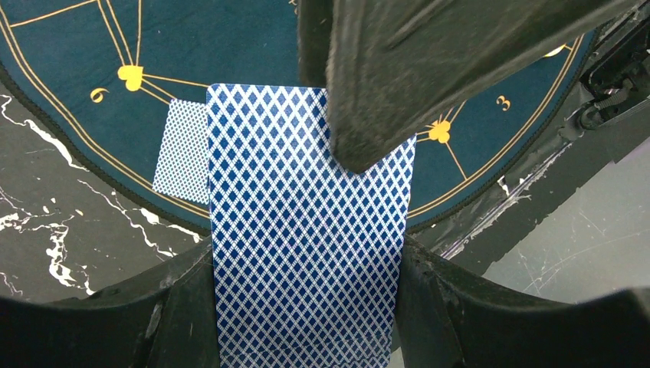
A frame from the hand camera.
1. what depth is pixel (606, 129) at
It's 14.6 in away.
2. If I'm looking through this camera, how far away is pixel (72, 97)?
I'd say 11.1 in.
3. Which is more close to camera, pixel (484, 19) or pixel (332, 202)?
The closer one is pixel (484, 19).
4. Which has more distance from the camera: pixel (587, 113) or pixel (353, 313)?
It's pixel (587, 113).
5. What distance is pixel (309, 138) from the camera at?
I'd estimate 3.8 in.
